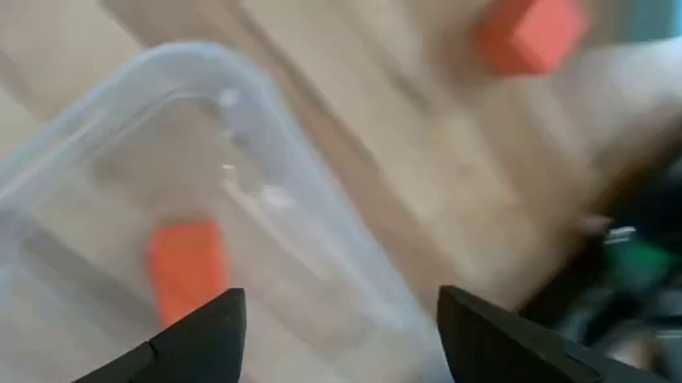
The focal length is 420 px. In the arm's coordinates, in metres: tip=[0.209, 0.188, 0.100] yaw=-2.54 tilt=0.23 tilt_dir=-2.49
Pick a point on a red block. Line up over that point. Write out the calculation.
Red block: at (532, 31)
Where the gripper would land: (278, 193)
Gap right in the image ~ 0.117 m
Gap up in the image ~ 0.076 m
Image right, in the arm's axes = (cos(yaw), sin(yaw)) = (cos(-2.54), sin(-2.54)) = (-0.824, -0.566)
Image up, in the arm's axes = (-sin(yaw), cos(yaw)) = (0.566, -0.824)
Move = gap right * image right + gap up * image up = 0.117 * (-0.824, -0.566) + 0.076 * (0.566, -0.824) = (-0.053, -0.129) m
Goal = tip + move = (0.209, 0.188) + (-0.053, -0.129) = (0.156, 0.059) m
Length of the move = sqrt((-0.053)**2 + (-0.129)**2) = 0.139 m
Lined up already (within 0.02 m)? 0.139 >= 0.02, so no
